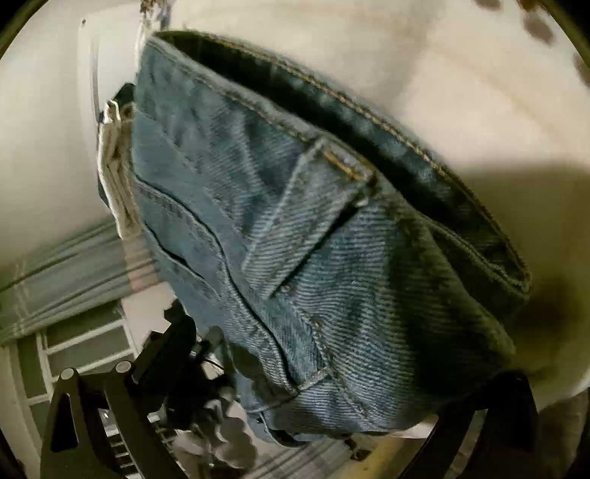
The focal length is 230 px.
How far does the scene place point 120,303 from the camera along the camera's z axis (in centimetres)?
164.7

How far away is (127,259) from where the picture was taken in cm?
160.0

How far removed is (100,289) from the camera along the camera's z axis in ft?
4.812

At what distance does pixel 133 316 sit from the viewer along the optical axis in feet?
5.293

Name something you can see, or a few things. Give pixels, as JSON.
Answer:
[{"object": "pants", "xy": [312, 239]}]

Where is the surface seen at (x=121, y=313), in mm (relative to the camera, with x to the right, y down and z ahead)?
(-1576, 653, 1606)

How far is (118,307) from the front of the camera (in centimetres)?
162.7

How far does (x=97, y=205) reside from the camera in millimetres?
1489

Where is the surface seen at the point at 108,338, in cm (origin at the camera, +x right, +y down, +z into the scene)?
(-168.2, 86.5, 145.5)

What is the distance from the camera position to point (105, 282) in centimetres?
149.3

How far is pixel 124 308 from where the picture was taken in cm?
161.5
